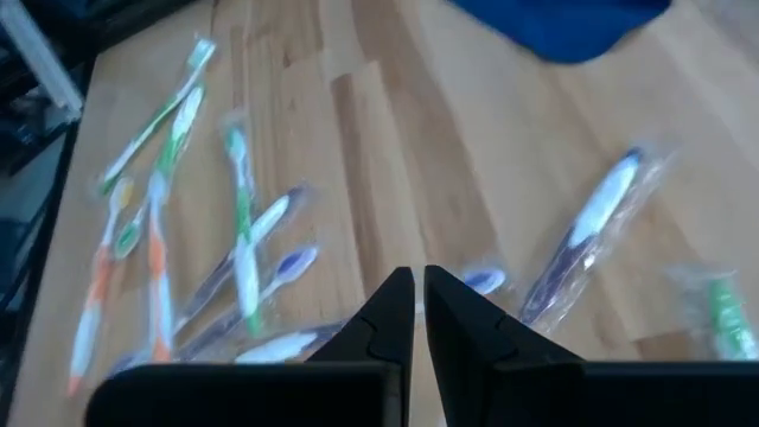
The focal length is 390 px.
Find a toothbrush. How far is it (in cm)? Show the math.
Pixel: (88, 327)
Edges: (71, 394), (124, 178)
Size in pixels = sqrt((124 - 71)**2 + (394 - 178)**2) = 222 px
True size ~ 18.3 cm
Distance = focal length * true size / size in pixels = 390 * 18.3 / 222 = 32.1 cm
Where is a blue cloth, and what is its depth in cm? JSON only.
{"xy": [567, 30], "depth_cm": 26.2}
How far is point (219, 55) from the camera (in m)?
0.398
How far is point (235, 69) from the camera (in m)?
0.380
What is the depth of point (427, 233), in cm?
24.1
